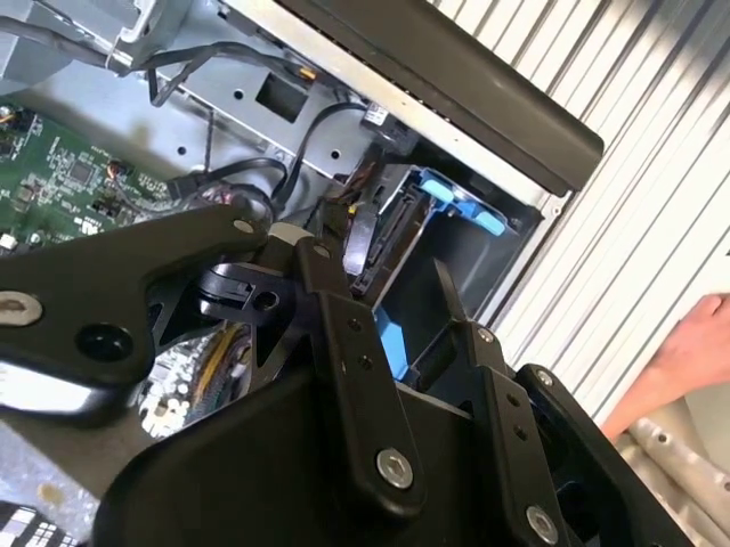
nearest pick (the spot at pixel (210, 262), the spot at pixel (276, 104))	the spot at pixel (210, 262)
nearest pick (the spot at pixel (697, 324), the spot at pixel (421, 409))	the spot at pixel (421, 409)
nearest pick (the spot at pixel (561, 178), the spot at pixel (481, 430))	the spot at pixel (481, 430)
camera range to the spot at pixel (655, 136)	0.395 m
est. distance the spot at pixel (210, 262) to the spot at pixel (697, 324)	0.650 m
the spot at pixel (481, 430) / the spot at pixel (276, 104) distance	0.216 m
